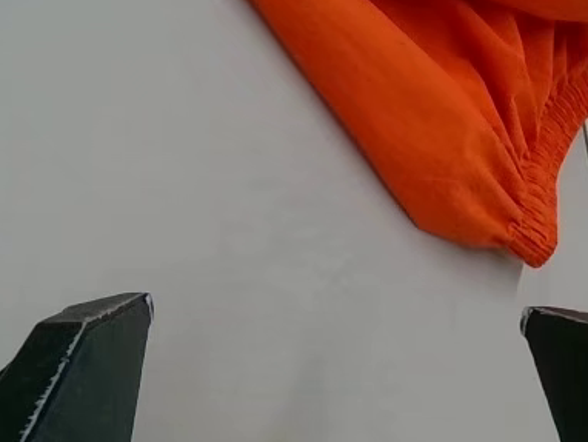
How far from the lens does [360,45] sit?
229 millimetres

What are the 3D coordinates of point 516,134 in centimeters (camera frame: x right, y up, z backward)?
(9.3, 3.6, -25.7)

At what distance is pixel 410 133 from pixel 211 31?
8.1 centimetres

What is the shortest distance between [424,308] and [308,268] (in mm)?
55

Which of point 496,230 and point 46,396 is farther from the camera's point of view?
point 496,230

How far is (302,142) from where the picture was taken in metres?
0.23

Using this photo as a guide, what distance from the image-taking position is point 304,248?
21.1 centimetres

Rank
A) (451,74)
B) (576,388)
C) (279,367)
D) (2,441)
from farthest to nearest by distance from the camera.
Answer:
(451,74)
(279,367)
(576,388)
(2,441)

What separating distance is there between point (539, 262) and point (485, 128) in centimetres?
6.0

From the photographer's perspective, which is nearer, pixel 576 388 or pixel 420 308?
pixel 576 388

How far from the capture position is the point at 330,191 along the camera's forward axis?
9.02 inches

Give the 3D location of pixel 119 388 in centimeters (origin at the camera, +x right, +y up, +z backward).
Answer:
(-2.4, -2.3, -8.3)

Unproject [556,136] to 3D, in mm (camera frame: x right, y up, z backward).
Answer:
(122, 39, -284)

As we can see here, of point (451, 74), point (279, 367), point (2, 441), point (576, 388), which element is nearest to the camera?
point (2, 441)

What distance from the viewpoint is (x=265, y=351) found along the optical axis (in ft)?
0.60

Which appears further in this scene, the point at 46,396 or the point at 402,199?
the point at 402,199

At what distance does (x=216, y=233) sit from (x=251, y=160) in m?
0.03

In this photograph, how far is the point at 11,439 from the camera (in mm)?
57

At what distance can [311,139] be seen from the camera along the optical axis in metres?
0.23

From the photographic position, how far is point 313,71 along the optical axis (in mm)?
235

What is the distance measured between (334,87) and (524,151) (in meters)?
0.09

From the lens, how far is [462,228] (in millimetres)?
238

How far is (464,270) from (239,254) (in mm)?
108
